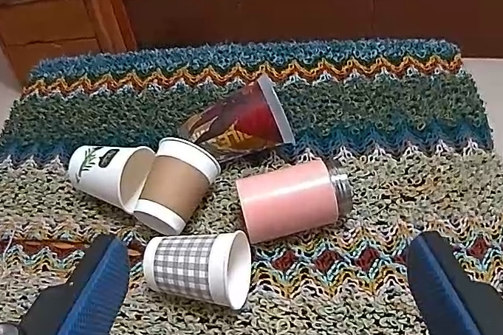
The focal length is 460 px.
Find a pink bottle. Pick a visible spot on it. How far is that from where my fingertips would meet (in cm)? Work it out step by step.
Where the fingertips would meet: pixel (273, 244), depth ≈ 12.9 cm
Pink bottle: pixel (306, 195), depth ≈ 42.5 cm
Ahead = object depth - fingertip depth = 42.5 - 12.9 = 29.6 cm
Right of the fingertips ≈ 3.3 cm
Down from the fingertips ≈ 3.6 cm
Total distance = √(ahead² + right² + down²) = √(29.6² + 3.3² + 3.6²) = 30.0 cm
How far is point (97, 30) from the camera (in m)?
1.42
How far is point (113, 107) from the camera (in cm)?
60.7
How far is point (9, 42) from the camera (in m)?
1.45
